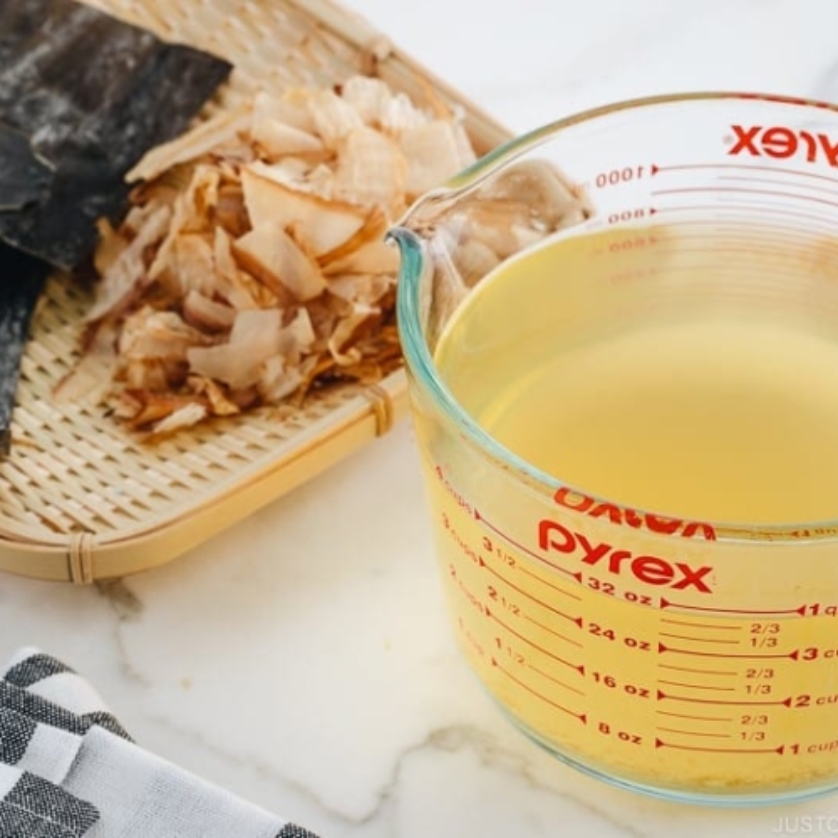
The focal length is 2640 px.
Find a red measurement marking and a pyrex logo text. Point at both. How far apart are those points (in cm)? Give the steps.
Red measurement marking: pixel (729, 610), depth ~ 58.5 cm
Pyrex logo text: pixel (622, 560), depth ~ 58.3 cm
Difference across the image ~ 2.6 cm
Depth difference = 58.5 - 58.3 = 0.2 cm
Distance = sqrt(difference across the image**2 + depth difference**2) = sqrt(2.6**2 + 0.2**2) = 2.6 cm
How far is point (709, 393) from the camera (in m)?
0.670
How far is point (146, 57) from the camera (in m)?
0.859
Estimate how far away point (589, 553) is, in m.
0.585
